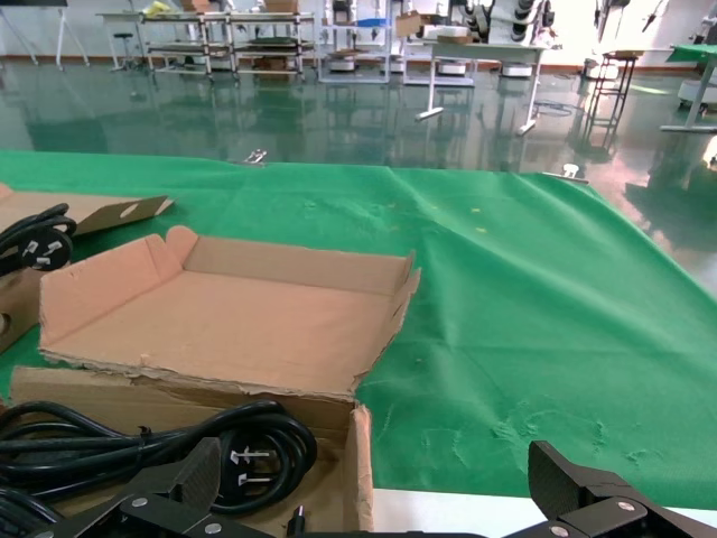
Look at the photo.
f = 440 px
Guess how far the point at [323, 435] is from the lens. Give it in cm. about 26.5 cm
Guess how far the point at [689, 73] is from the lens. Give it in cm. about 437.9 cm
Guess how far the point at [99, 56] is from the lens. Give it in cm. about 518.6 cm
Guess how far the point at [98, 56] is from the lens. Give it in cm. about 518.9 cm
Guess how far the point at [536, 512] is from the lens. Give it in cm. about 23.1 cm
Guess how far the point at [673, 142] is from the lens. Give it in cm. about 310.8 cm
